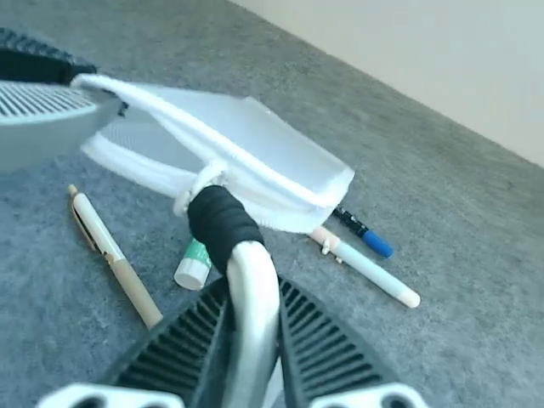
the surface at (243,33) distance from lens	19.5 inches
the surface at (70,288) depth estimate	9.3 inches
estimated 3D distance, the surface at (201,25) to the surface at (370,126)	9.9 inches
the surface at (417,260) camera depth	12.4 inches
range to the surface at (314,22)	19.5 inches
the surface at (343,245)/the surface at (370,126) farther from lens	the surface at (370,126)
